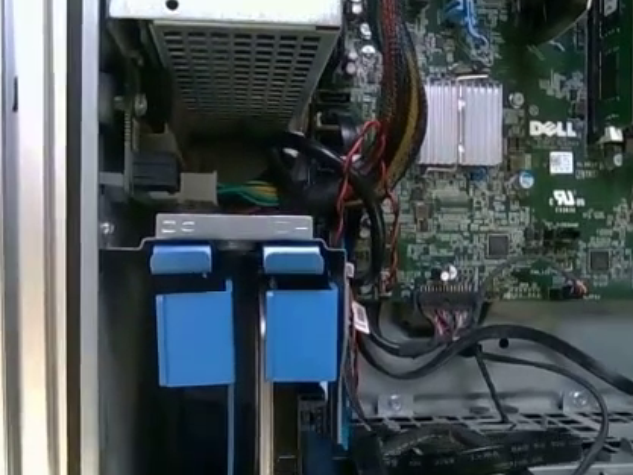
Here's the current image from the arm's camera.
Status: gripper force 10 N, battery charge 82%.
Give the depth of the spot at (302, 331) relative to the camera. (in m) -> 0.169 metres
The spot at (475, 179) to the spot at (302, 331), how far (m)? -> 0.184 metres
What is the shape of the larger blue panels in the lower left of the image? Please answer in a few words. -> Roughly rectangular.
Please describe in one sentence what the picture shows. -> The picture shows the interior of a computer case, with a green circuit board, a perforated metal housing, blue plastic parts and numerous cables.
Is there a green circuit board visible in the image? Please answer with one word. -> Yes
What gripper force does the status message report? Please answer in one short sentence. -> The reported gripper force is 10 N.
